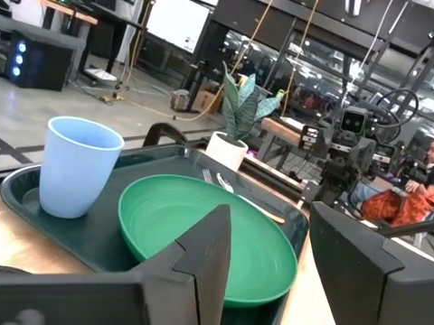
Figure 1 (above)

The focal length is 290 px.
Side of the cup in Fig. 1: left.
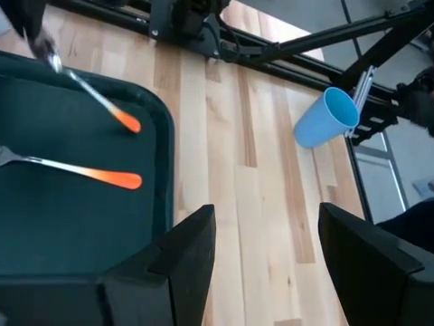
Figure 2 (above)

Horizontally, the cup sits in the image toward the right.
